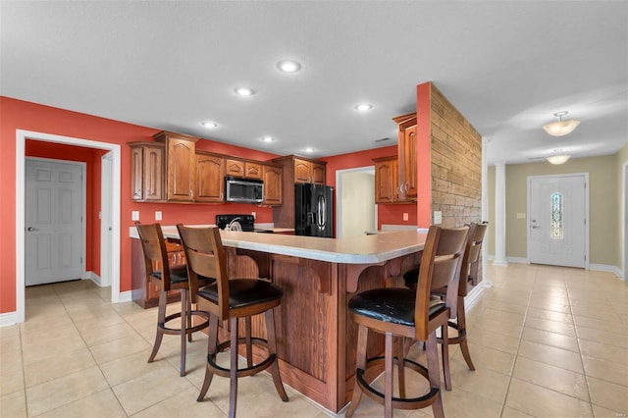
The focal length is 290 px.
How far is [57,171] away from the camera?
457 centimetres

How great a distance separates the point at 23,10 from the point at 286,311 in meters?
2.45

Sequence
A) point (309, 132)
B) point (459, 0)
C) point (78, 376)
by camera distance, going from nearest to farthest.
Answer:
1. point (459, 0)
2. point (78, 376)
3. point (309, 132)

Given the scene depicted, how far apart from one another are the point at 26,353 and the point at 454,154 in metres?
4.42

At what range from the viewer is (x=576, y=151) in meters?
5.47

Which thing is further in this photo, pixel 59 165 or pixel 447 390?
pixel 59 165

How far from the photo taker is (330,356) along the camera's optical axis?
1.63 m

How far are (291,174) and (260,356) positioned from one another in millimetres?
3657

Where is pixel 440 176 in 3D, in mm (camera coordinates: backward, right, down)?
(-2840, 1252, -326)

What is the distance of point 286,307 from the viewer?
1905mm

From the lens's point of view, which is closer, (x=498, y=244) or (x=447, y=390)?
(x=447, y=390)

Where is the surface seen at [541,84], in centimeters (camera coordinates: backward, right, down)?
(-269, 214, -117)

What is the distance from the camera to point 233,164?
15.4ft

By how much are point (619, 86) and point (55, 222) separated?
24.3 ft

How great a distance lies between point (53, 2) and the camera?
5.46ft

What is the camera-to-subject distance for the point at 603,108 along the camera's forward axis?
10.7ft

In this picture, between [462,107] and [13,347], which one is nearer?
[13,347]

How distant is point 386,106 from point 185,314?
285 cm

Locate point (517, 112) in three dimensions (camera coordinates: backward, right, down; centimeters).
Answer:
(-341, 242, -115)

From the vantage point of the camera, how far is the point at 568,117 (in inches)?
141

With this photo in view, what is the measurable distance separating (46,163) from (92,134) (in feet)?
5.67

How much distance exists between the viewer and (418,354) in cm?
234

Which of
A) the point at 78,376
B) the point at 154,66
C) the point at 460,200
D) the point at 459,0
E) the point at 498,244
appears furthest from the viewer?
the point at 498,244
